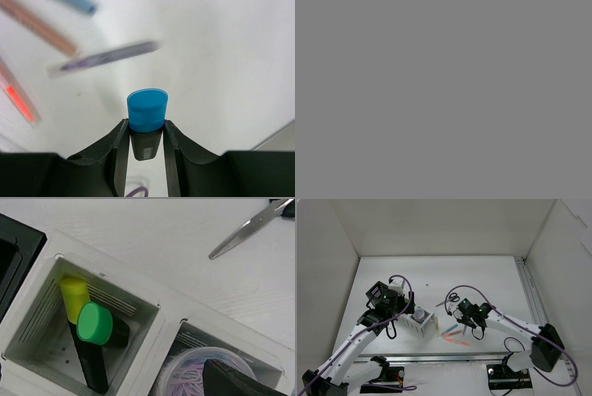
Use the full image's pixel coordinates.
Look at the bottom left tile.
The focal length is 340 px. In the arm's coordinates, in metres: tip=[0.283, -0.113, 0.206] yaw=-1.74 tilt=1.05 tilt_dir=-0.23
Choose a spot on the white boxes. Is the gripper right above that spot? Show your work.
White boxes: pixel (160, 308)
Going straight down, the gripper lands at: (90, 371)
Gap right in the picture ≈ 0.042 m
Gap up in the picture ≈ 0.039 m
Picture right, in the arm's axes = (cos(yaw), sin(yaw)) = (cos(-1.74), sin(-1.74)) = (-0.168, -0.986)
Picture up, in the arm's axes = (-sin(yaw), cos(yaw)) = (0.986, -0.168)
Move = gap right * picture right + gap up * picture up = 0.042 * (-0.168, -0.986) + 0.039 * (0.986, -0.168) = (0.031, -0.048) m
New position = tip + move = (0.283, -0.113) + (0.031, -0.048) = (0.314, -0.161) m
Length of the move = sqrt(0.031^2 + (-0.048)^2) = 0.057 m
Lined up (within 0.02 m)? 0.057 >= 0.02, so no
